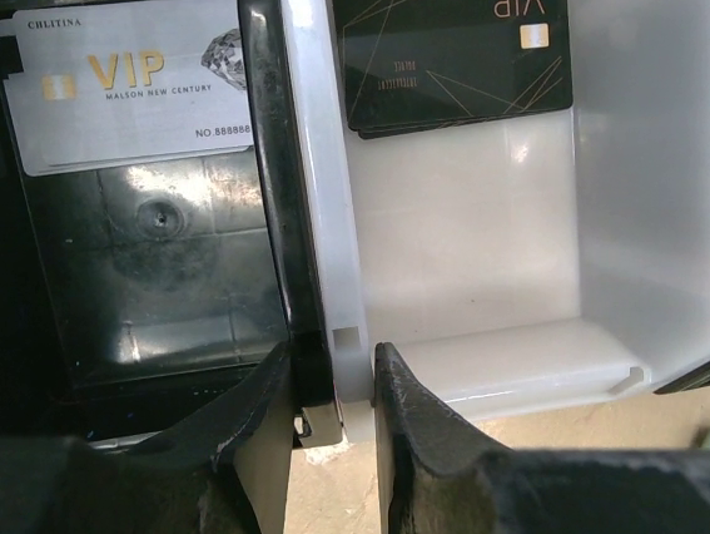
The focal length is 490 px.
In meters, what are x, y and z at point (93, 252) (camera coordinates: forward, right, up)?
(0.179, -0.096, 0.005)

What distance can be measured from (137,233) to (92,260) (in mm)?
19

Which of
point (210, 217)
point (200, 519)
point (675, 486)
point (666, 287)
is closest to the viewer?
point (675, 486)

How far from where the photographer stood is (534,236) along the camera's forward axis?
196mm

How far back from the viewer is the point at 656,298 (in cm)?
16.0

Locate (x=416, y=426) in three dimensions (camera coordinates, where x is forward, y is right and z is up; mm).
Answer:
(82, 10, -27)

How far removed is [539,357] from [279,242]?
0.110 meters

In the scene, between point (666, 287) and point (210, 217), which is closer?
point (666, 287)

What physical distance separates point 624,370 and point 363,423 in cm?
9.8

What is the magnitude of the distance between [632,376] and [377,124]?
0.409 feet

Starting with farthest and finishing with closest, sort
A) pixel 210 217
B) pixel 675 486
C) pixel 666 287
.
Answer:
pixel 210 217, pixel 666 287, pixel 675 486

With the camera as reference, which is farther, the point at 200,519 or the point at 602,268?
the point at 602,268

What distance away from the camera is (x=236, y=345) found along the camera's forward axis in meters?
0.187

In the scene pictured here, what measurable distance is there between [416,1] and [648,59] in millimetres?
77

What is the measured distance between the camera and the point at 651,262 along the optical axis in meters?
0.160

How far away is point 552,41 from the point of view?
0.561 feet

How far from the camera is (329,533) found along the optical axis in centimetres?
22.5

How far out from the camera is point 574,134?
18.9 centimetres

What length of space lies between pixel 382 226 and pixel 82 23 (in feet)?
0.409

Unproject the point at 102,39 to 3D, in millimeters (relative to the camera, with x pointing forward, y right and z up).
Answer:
(165, -85, 77)

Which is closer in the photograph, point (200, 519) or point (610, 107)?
point (200, 519)

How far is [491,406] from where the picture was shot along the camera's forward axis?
164 millimetres

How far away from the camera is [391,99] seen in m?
0.171
